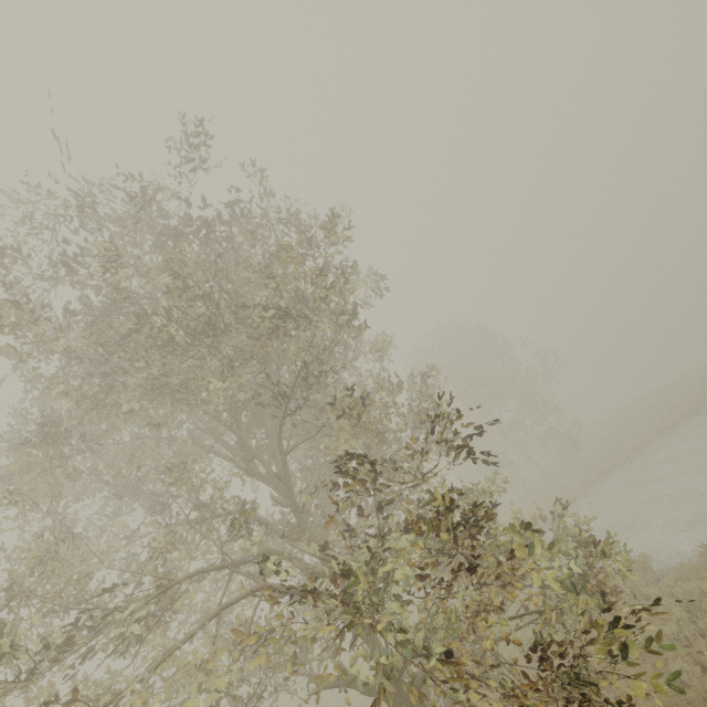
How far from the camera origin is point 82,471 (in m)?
7.50

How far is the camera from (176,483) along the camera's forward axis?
22.4ft

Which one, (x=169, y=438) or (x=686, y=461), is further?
(x=686, y=461)

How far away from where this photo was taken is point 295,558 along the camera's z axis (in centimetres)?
716

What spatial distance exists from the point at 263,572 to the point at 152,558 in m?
4.27

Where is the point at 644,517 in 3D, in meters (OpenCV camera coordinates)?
(13.07, 7.37, 15.88)

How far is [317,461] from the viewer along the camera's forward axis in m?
10.8

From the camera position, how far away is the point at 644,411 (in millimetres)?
32438

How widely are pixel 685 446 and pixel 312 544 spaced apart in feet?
77.0

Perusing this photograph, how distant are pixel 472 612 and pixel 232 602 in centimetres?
397

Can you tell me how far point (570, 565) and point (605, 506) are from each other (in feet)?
60.1

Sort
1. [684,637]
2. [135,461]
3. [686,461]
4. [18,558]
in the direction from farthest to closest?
[686,461] → [684,637] → [135,461] → [18,558]

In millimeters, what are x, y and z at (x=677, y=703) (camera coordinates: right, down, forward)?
(6402, 6904, 6980)

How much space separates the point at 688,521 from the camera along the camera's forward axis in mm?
13414

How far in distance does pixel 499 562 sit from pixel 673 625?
861 cm

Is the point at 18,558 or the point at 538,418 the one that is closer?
the point at 18,558

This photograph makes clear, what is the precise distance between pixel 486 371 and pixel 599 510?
1360 centimetres

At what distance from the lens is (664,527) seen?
46.3 feet

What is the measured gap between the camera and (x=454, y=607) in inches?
132

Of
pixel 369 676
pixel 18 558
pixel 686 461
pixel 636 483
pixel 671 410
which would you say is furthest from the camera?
pixel 671 410

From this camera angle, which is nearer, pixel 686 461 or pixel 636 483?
pixel 686 461

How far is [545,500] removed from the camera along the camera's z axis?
84.1 feet
